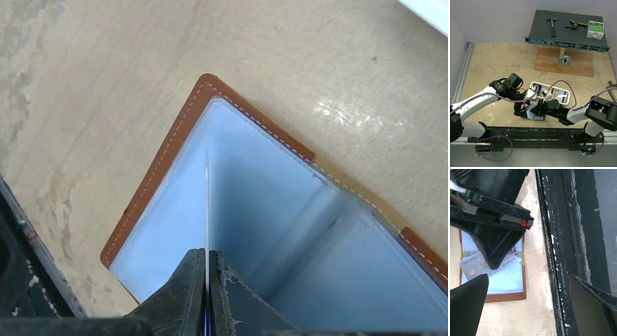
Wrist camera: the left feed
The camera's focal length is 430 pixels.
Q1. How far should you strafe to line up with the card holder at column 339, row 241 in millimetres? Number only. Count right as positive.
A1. +42

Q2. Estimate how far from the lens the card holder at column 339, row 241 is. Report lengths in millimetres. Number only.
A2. 136

